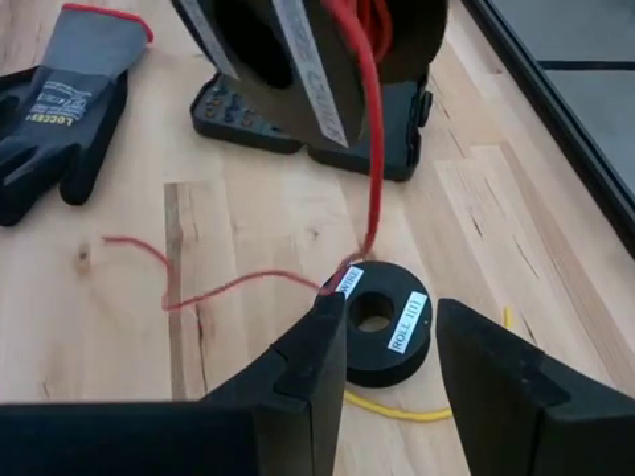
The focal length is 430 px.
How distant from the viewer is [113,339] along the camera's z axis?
262mm

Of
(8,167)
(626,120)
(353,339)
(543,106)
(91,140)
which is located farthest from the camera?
(626,120)

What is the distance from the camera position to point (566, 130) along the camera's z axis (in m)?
0.389

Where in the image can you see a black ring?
(379, 324)

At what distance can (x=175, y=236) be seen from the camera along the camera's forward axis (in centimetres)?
30.4

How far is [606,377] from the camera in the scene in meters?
0.273

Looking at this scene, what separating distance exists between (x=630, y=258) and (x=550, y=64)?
1.925 meters

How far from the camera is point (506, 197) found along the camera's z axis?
0.355m

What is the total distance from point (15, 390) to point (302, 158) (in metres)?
0.238

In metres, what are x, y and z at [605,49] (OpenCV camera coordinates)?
(1.429, -0.938, 2.004)

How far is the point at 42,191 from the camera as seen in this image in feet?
1.007

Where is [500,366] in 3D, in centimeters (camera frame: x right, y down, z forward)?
(3.0, 2.1, 6.7)

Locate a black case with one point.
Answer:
(367, 154)

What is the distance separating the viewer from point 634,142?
164.2 centimetres

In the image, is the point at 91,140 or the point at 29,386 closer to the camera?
the point at 29,386

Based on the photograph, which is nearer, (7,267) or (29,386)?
(29,386)

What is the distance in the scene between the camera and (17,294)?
0.891ft

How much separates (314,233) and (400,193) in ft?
0.269

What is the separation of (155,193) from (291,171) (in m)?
0.102
